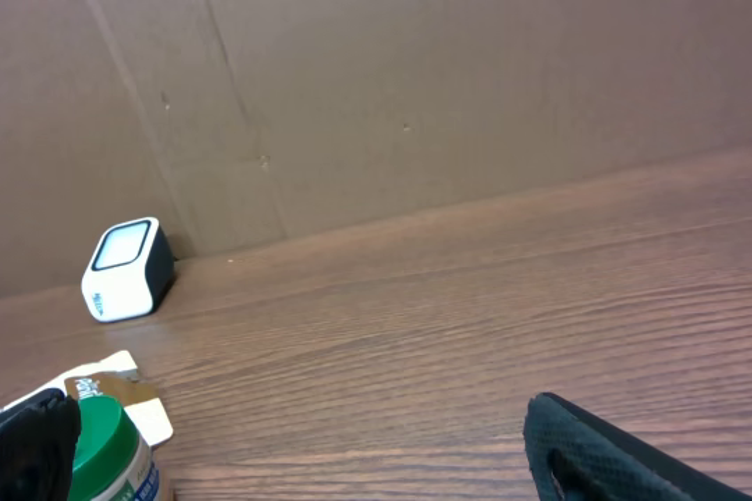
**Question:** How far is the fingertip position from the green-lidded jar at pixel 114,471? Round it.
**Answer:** I estimate 21 centimeters.

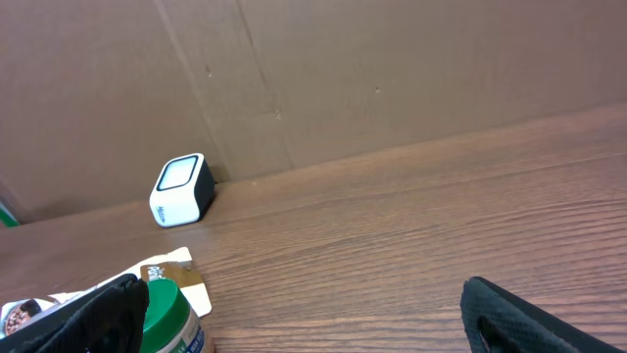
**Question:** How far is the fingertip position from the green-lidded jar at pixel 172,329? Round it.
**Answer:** I estimate 21 centimeters.

